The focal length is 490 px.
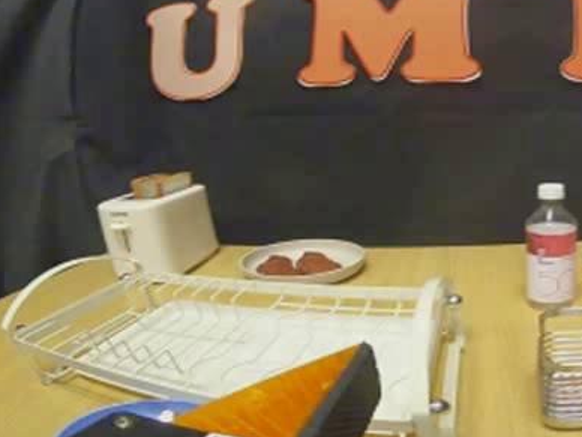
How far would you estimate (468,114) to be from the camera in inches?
31.07

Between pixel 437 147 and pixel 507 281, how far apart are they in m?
0.308

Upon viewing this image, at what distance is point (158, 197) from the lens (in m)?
0.815

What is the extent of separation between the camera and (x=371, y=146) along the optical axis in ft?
2.837

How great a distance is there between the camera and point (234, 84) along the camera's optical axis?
94.0 centimetres

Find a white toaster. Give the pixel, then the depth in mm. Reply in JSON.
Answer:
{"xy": [158, 227], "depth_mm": 747}

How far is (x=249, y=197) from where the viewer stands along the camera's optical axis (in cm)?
97.2

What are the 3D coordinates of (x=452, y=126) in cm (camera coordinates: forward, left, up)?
(80.4, -27.5, 18.3)

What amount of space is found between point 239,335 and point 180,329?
82 mm

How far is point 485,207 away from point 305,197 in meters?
0.334

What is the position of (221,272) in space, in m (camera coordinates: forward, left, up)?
(0.841, 0.124, -0.104)

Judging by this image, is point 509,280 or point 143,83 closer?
point 509,280

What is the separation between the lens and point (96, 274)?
85.9 centimetres

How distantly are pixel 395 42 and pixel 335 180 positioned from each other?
30.6 cm

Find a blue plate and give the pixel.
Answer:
(92, 425)

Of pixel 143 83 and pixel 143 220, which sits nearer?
pixel 143 220

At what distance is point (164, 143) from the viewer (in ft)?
3.364

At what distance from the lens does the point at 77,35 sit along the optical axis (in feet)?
3.446

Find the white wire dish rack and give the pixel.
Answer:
(233, 337)

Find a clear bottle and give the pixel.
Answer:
(551, 244)
